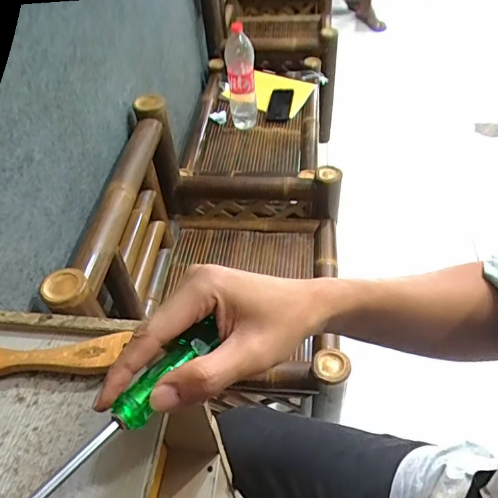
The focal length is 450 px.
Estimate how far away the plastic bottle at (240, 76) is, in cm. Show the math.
Edges: (237, 21), (243, 130)
Actual size ≈ 32.9 cm
Size in pixels = √((243 - 237)² + (130 - 21)²) = 109 px
Depth = focal length · actual size / size in pixels = 450 · 32.9 / 109 = 135.8 cm
